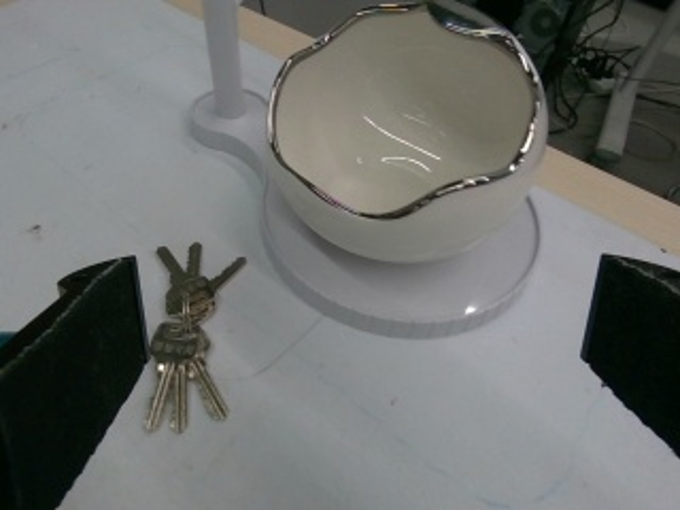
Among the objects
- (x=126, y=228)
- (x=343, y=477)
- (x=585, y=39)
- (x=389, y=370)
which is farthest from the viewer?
(x=585, y=39)

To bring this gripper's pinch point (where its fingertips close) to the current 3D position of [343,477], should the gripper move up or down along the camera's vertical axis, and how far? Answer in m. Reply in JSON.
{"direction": "down", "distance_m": 0.088}

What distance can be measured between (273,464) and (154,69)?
336mm

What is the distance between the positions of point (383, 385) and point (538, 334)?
0.091 metres

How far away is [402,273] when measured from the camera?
250mm

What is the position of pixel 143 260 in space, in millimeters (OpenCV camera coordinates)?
(-112, 3, 257)

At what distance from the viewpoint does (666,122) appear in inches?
61.92

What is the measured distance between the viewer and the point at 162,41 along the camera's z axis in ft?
1.352

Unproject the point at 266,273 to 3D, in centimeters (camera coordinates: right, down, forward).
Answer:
(-4.1, 1.0, 25.8)

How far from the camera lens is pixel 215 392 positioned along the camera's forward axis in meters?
0.212

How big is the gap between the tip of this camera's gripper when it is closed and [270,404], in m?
0.122

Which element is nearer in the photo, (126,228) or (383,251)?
(383,251)

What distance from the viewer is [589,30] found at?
1855mm

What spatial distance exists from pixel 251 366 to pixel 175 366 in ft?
0.119

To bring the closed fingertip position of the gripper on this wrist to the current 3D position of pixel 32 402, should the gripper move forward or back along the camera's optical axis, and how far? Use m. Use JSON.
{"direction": "back", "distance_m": 0.056}

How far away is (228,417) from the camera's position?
0.206 m

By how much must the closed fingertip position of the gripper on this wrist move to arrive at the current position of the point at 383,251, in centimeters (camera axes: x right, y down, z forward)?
(1.7, -0.8, 9.9)

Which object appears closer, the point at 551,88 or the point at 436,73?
the point at 436,73

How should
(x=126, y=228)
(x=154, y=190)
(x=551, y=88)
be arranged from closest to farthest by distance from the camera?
(x=126, y=228) < (x=154, y=190) < (x=551, y=88)

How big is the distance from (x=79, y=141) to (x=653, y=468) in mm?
383

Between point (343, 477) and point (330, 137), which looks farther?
point (330, 137)

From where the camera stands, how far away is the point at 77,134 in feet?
1.053

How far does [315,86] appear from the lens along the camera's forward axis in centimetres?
25.2

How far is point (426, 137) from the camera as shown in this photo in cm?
27.8

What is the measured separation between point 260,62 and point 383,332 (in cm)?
27.8

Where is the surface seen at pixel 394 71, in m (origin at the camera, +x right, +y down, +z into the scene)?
(0.030, -0.103, 0.260)

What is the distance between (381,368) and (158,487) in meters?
0.112
